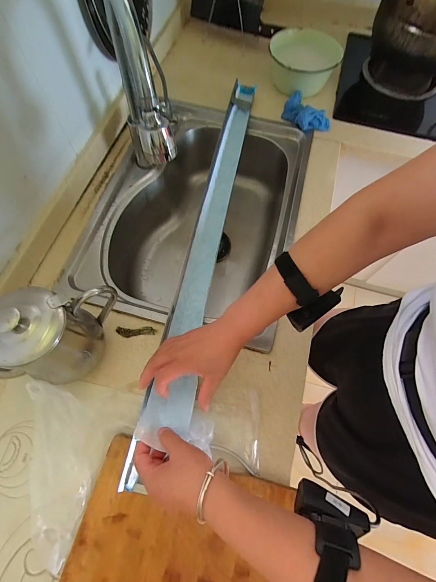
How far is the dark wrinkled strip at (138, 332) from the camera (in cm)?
50.5
